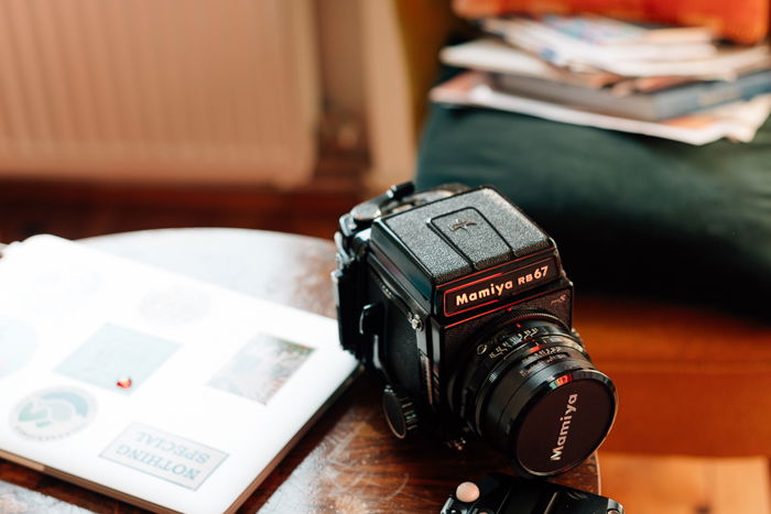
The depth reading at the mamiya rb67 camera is 0.930 metres.
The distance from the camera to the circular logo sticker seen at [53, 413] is 0.996 metres.
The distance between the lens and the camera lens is 0.898 metres.
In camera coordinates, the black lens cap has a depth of 0.926 metres.
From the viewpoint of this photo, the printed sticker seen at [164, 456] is 0.963 metres away.
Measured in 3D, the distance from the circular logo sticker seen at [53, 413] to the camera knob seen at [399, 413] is 0.245 metres.
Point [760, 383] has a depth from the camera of 1.196 metres.
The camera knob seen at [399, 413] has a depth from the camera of 0.977 metres.
